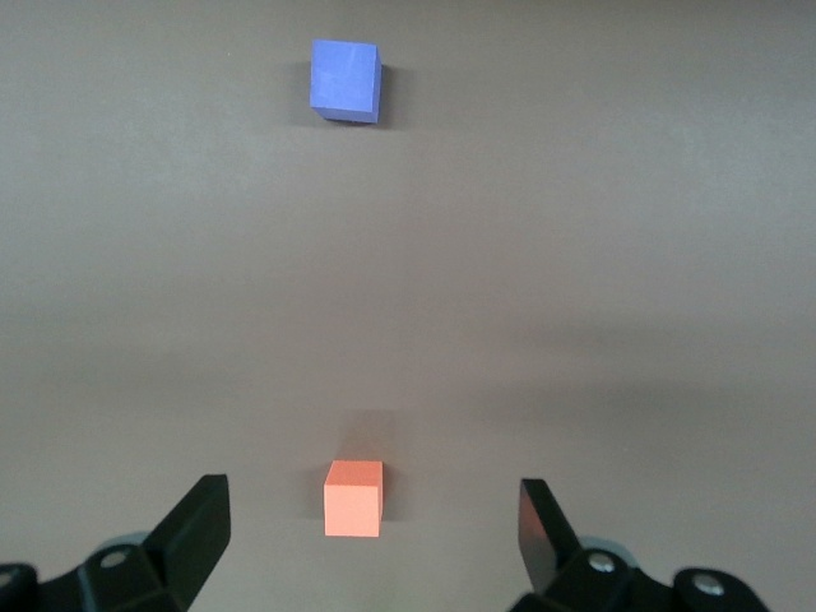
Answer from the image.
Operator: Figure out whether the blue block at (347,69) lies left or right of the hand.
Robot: left
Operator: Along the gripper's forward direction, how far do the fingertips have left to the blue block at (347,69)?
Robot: 326 millimetres
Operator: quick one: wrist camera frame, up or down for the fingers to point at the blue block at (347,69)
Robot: up
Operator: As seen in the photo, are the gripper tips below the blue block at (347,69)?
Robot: yes
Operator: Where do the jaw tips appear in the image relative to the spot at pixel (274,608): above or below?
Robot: above
